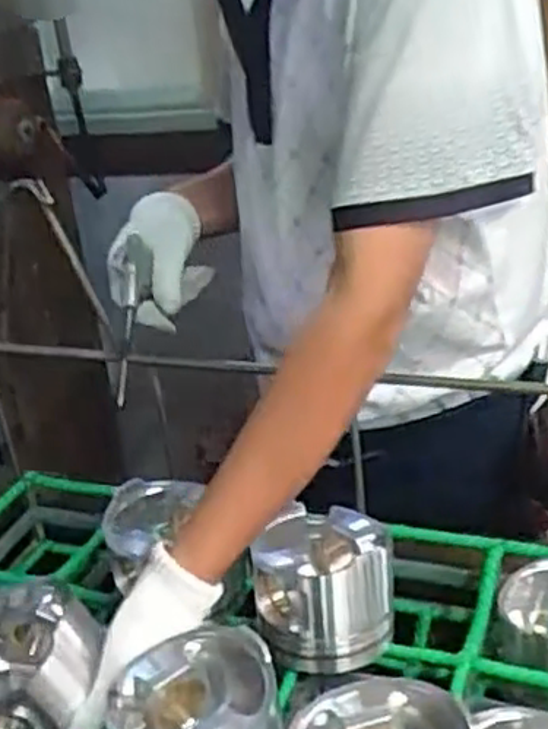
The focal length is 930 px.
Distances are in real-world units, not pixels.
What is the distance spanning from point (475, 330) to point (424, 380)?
7.1 cm

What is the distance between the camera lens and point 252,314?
0.976m

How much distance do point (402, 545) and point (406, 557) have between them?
0.012 m

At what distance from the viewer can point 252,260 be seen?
3.044 feet

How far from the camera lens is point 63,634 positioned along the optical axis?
2.166 feet

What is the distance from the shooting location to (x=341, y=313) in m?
0.682

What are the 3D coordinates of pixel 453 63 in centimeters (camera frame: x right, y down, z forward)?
(12.7, -21.3, 67.2)

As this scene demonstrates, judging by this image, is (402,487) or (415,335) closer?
(415,335)

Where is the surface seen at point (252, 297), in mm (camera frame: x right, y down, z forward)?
(-23, -69, 965)

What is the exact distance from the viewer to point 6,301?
1.130 metres

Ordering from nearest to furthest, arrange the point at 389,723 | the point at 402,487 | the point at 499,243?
the point at 389,723 → the point at 499,243 → the point at 402,487

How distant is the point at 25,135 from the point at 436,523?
2.137 feet

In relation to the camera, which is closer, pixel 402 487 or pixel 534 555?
pixel 534 555

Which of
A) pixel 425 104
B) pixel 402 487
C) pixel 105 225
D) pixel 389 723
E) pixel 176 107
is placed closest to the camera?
pixel 389 723

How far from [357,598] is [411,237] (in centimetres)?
27.4

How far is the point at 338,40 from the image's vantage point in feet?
2.308

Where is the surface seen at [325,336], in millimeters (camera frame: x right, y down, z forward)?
(37, -20, 680)

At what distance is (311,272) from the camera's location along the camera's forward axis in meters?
0.845

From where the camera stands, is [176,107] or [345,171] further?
[176,107]

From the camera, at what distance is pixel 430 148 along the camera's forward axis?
0.669 meters

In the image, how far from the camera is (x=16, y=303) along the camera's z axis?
3.687 ft

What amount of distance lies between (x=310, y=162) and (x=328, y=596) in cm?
35.6

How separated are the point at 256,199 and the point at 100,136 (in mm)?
642
